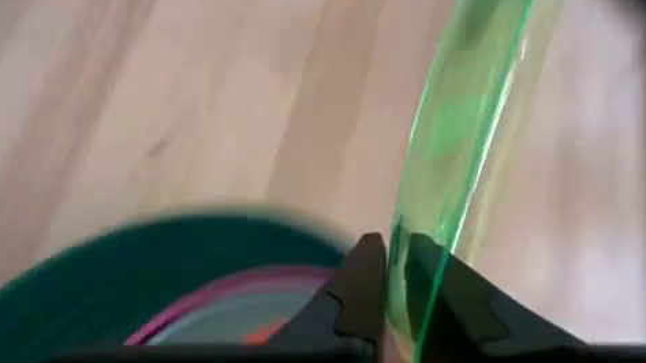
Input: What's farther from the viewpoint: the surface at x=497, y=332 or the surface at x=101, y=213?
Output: The surface at x=101, y=213
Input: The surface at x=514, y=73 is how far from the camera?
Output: 448 mm
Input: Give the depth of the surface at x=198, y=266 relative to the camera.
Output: 187 mm
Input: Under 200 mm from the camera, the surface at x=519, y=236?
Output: No
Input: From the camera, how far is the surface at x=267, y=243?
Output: 208 mm
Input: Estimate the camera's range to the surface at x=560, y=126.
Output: 482 mm
